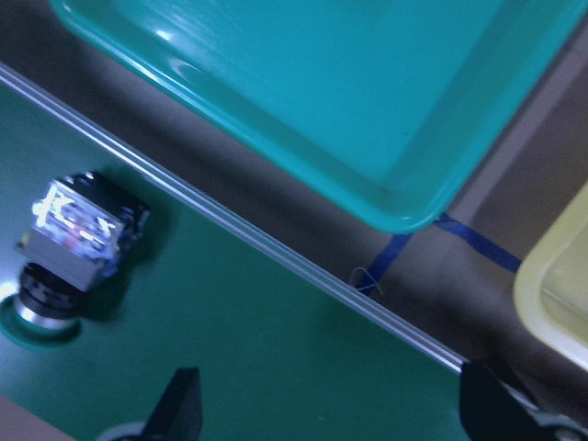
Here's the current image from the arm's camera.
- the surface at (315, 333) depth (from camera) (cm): 21.0
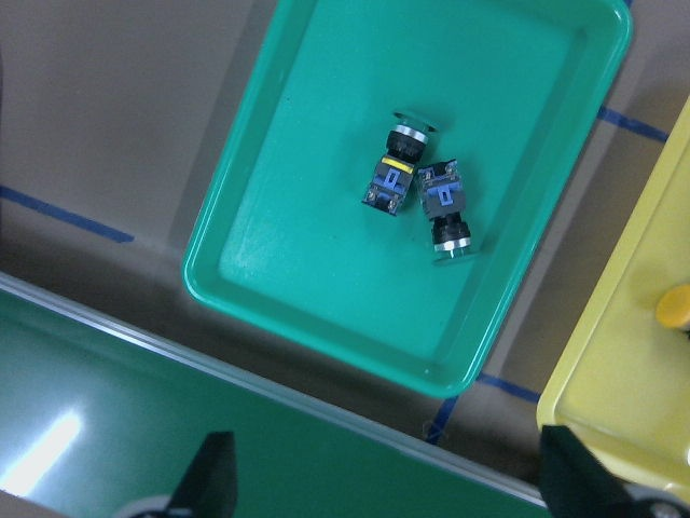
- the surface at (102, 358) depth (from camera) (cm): 36.5
